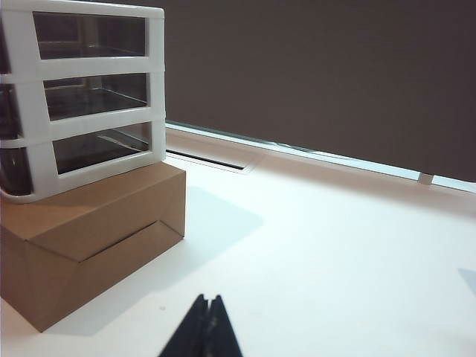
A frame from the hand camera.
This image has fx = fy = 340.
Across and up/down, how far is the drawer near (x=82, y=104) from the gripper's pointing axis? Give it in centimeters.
Left: 13.6 centimeters / down: 2.0 centimeters
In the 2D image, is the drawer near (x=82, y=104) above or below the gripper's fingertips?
Above
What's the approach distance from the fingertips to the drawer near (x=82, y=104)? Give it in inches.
8.8 inches
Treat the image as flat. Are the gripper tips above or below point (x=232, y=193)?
Below
